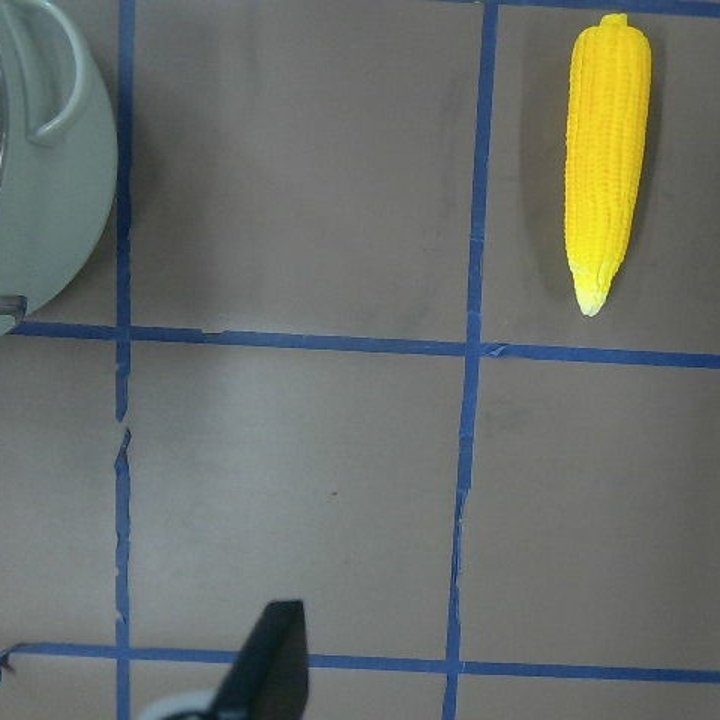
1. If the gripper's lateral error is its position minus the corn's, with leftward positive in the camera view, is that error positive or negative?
Positive
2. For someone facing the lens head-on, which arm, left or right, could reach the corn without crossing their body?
Left
